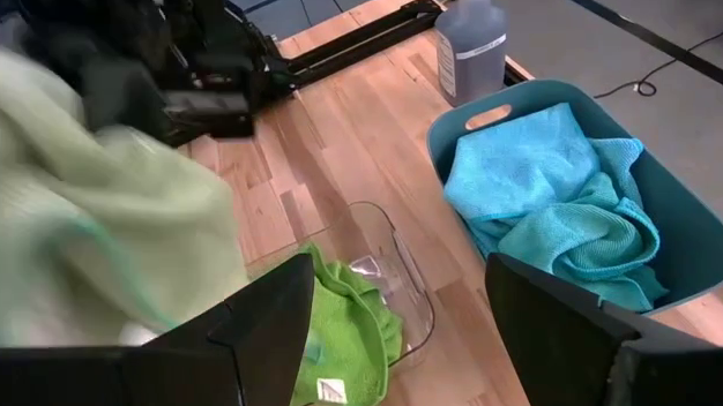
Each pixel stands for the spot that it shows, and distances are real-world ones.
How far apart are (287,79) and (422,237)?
413mm

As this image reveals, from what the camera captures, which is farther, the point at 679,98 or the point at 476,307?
the point at 679,98

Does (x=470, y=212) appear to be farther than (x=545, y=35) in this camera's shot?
No

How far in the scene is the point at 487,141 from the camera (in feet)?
1.453

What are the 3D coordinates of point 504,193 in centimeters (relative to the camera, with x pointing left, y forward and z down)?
(-14.4, 37.3, -1.0)

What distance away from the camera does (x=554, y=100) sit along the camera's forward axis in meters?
0.440

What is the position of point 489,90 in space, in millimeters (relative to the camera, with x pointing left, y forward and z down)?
(-200, 582, -176)

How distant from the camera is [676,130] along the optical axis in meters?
1.452

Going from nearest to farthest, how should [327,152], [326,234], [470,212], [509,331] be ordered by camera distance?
[509,331]
[470,212]
[326,234]
[327,152]

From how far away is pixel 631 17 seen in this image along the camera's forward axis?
1.860 metres

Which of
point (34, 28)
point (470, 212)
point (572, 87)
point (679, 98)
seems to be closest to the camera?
point (34, 28)

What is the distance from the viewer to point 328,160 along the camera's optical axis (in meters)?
0.608

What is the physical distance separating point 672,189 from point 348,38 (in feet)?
2.054

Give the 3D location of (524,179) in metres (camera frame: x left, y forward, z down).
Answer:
(-0.167, 0.379, -0.024)

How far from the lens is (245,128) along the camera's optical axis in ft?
0.885

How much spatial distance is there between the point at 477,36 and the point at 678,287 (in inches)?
14.89

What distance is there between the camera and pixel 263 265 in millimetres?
524

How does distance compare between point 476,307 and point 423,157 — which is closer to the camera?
point 476,307

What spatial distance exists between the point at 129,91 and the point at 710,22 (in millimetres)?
2467

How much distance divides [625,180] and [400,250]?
0.261 m

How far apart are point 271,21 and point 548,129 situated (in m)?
2.620

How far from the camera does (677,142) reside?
1423 millimetres

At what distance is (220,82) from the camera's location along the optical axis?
24.7 cm
